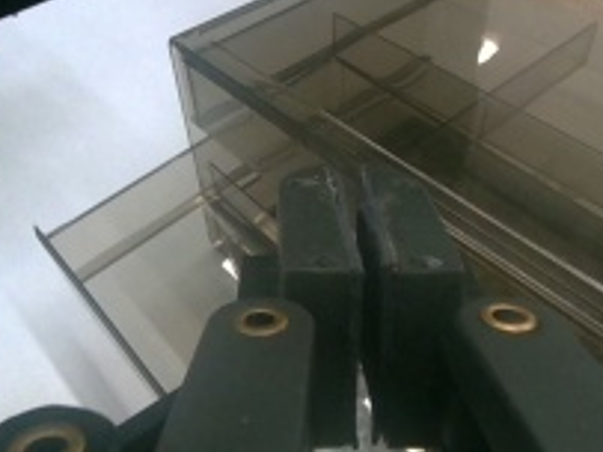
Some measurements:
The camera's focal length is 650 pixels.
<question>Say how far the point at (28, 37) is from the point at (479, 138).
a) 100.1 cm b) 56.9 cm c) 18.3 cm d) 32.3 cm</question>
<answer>d</answer>
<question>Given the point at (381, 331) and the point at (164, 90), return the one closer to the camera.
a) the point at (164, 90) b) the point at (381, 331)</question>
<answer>b</answer>
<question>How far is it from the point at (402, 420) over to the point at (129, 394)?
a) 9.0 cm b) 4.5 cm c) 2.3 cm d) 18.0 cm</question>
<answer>d</answer>
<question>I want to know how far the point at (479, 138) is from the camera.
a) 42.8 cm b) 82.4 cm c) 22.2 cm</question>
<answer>c</answer>
